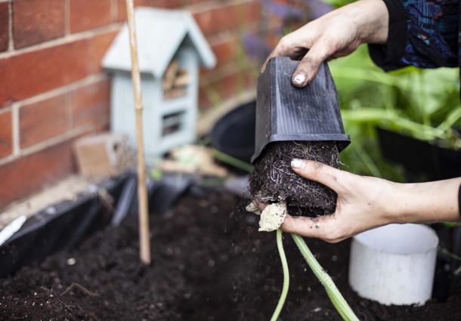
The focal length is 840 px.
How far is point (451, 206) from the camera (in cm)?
89.1
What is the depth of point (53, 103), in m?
1.27
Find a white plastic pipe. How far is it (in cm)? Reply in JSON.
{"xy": [394, 263], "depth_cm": 109.8}
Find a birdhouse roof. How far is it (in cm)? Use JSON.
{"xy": [158, 41], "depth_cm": 135.2}
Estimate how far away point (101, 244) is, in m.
1.24
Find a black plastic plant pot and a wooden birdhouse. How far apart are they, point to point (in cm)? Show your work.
Black plastic plant pot: pixel (296, 107), depth ~ 94.8 cm
Wooden birdhouse: pixel (159, 78), depth ~ 137.3 cm
Difference across the image ~ 20.4 cm
Depth difference = 137.3 - 94.8 = 42.5 cm
Straight-line distance = sqrt(difference across the image**2 + depth difference**2) = sqrt(20.4**2 + 42.5**2) = 47.1 cm
